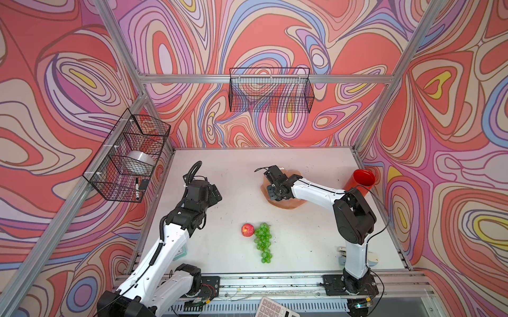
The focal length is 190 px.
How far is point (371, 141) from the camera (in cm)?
114.2
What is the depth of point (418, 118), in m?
0.802
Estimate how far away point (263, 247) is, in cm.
80.9
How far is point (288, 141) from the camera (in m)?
1.251
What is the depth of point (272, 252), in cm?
83.6
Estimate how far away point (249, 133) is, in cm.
119.6
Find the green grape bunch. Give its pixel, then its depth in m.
(262, 233), 0.825 m
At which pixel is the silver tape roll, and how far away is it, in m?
(137, 163), 0.712 m
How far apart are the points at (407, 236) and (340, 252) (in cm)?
32.2
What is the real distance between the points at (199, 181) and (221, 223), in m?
0.374
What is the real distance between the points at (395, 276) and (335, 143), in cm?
77.5
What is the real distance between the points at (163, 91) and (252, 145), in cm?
57.8
